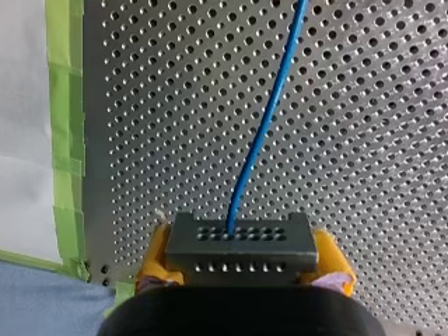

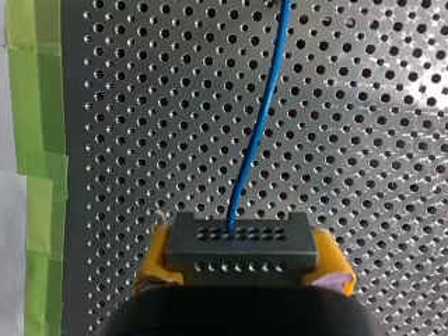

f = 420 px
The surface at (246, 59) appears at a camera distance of 0.379 metres.
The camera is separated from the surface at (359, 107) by 0.380 metres.
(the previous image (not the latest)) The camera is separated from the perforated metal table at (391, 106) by 0.448 metres.
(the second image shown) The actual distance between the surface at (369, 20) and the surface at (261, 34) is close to 0.092 metres.
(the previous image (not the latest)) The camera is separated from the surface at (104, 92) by 0.495 metres.
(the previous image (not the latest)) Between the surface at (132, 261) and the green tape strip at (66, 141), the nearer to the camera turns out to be the green tape strip at (66, 141).
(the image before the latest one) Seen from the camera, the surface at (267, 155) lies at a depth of 0.505 metres.
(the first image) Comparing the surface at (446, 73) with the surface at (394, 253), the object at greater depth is the surface at (394, 253).
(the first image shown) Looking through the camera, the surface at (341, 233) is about 0.553 metres away.
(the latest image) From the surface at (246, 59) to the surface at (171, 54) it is 0.067 metres.
